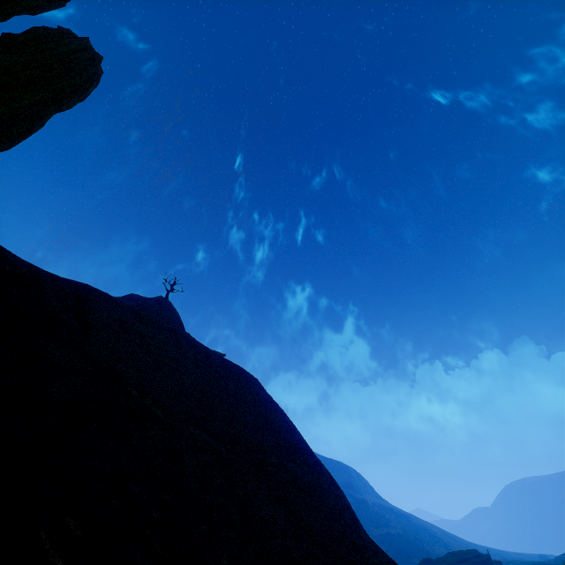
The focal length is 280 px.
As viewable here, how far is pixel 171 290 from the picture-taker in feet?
108

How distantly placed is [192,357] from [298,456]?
8.50 metres

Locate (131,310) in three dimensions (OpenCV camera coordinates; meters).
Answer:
(-8.11, 1.50, 15.23)

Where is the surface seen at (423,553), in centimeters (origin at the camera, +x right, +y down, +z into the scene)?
(3794, 7291, 7612)

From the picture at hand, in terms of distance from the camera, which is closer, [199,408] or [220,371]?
[199,408]

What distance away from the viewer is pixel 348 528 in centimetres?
1272

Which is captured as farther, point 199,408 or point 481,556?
point 481,556

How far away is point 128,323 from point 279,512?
10.2m

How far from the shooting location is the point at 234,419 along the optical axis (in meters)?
16.4

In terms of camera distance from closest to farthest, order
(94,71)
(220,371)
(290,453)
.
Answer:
(94,71), (290,453), (220,371)

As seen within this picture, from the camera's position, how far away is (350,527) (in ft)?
42.3

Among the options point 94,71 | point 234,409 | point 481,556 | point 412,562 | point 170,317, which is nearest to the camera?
point 94,71

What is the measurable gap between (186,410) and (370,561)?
998cm

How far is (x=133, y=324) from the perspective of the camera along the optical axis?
1383 centimetres

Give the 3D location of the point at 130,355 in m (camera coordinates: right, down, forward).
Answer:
(-6.80, 3.25, 12.61)

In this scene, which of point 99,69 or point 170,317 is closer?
point 99,69

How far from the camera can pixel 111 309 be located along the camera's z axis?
12.2 meters

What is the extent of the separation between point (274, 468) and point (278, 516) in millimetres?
2633

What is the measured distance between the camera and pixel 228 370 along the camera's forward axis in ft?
65.1

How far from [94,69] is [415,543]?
114429 millimetres

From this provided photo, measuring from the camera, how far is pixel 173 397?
13.8m

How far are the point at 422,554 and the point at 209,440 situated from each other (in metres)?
101

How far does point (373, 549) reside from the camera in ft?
41.2
